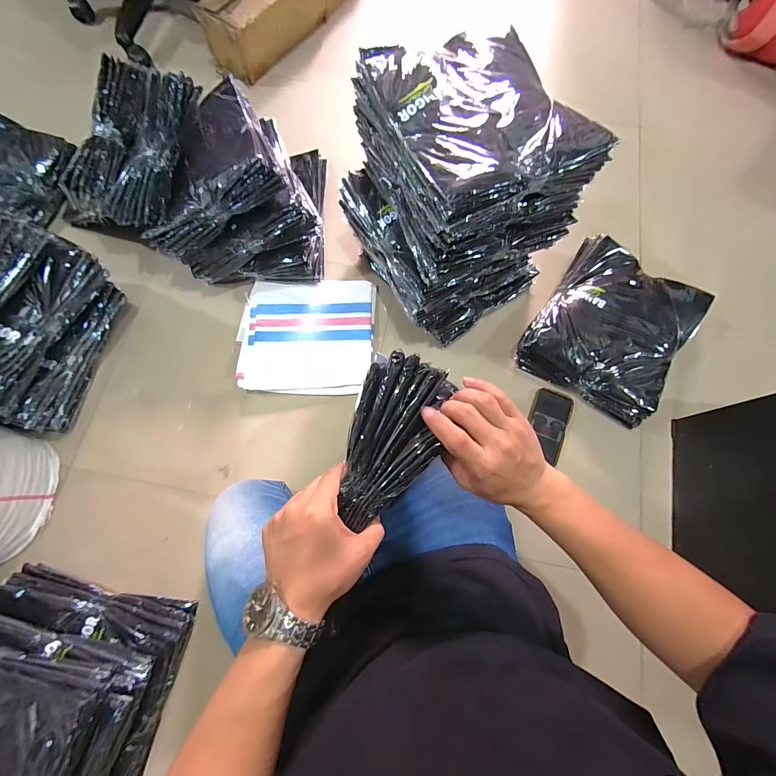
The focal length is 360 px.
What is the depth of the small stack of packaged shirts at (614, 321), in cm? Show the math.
Opposite edges: (633, 256), (560, 389)
Physical size ~ 34.7 cm
Apparent size = sqrt((633 - 560)**2 + (389 - 256)**2) = 152 px
Depth = focal length * physical size / apparent size = 360 * 34.7 / 152 = 82.2 cm
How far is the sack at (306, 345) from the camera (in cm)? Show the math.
Opposite edges: (237, 338), (373, 338)
Physical size ~ 32.4 cm
Apparent size = 373 - 237 = 136 px
Depth = focal length * physical size / apparent size = 360 * 32.4 / 136 = 85.8 cm
